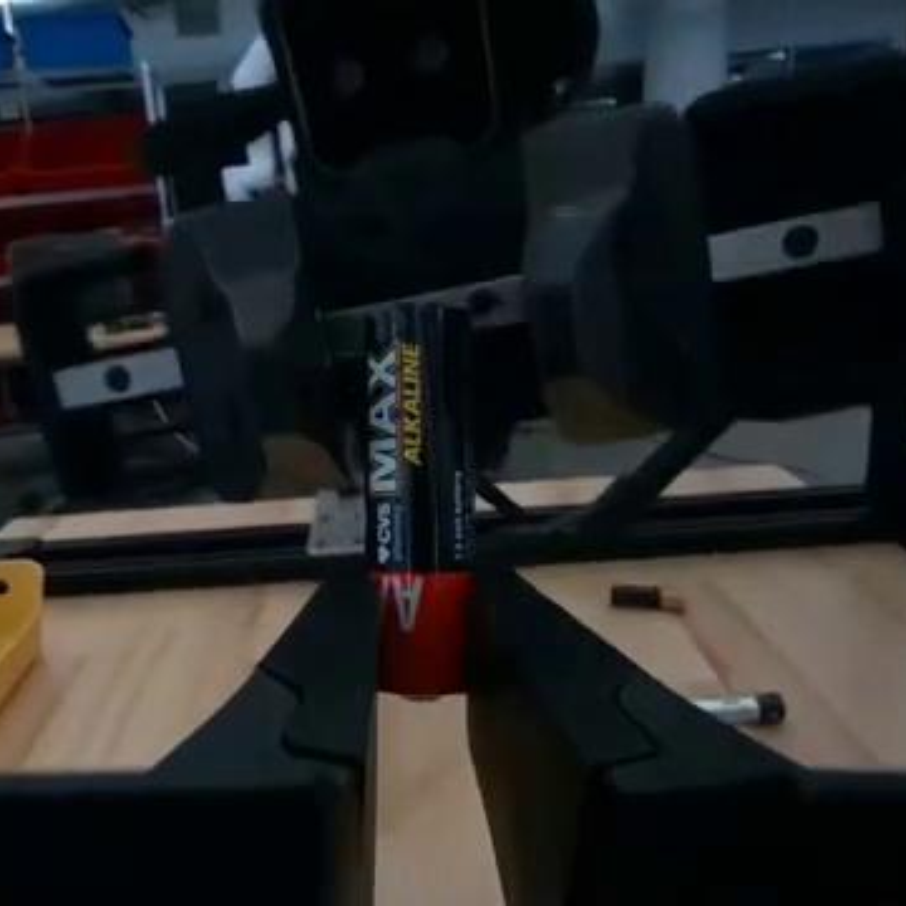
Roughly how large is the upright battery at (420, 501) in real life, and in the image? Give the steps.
Actual size: about 4.9 cm
Opposite edges: (418, 305), (422, 695)
Size in pixels = sqrt((422 - 418)^2 + (695 - 305)^2) = 390 px
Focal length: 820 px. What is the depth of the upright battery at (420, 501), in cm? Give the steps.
Depth = focal length * actual size / size in pixels = 820 * 4.9 / 390 = 10.3 cm
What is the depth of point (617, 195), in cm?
13.7
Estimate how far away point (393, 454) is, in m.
0.103
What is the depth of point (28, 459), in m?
3.766
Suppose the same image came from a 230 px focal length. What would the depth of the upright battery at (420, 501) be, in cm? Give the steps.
Depth = focal length * actual size / size in pixels = 230 * 4.9 / 390 = 2.9 cm
